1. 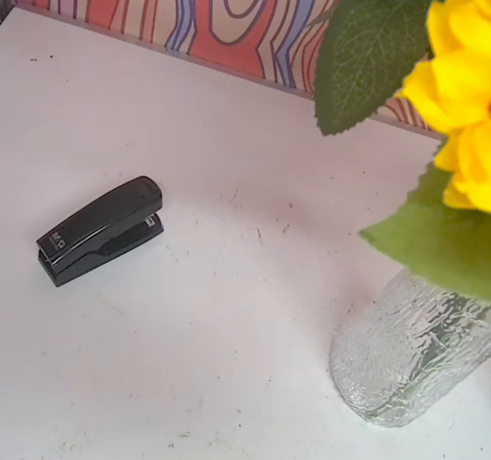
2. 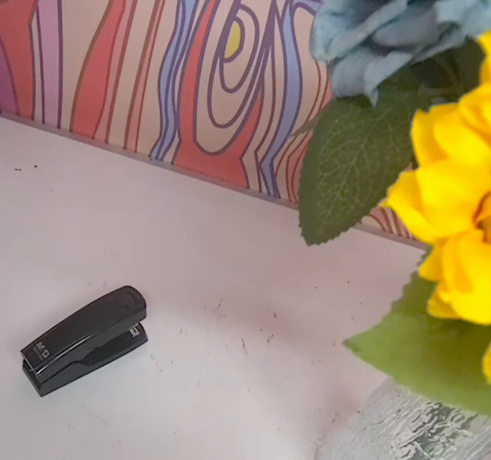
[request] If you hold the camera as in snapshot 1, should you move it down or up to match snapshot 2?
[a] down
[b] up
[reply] [b]
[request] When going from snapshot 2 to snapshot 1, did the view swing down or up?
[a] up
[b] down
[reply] [b]
